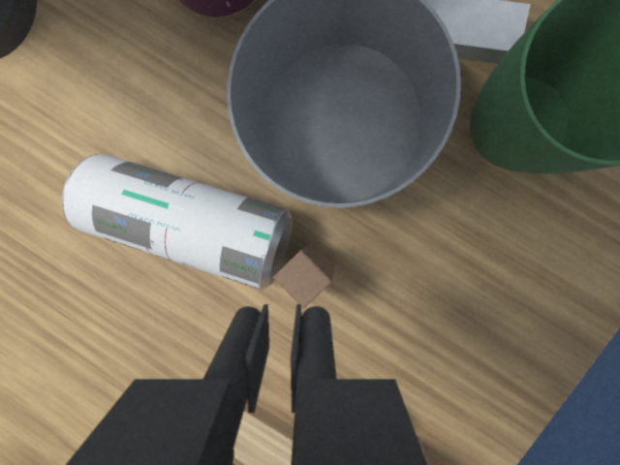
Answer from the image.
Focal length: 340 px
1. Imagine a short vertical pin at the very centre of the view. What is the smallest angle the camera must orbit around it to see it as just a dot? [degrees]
6°
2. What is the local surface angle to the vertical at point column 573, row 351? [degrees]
90°
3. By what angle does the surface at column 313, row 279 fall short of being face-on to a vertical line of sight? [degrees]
0°
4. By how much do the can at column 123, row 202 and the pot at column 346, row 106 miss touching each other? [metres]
0.01 metres
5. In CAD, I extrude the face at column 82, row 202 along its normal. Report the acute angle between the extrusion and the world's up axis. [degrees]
8°
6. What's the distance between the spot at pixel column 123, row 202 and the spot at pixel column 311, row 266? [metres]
0.12 metres
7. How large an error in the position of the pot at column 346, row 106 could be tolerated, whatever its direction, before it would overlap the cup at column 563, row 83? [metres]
0.02 metres
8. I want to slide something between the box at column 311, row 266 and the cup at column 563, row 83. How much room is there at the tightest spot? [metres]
0.11 metres
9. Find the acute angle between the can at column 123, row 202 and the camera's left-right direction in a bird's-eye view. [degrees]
17°
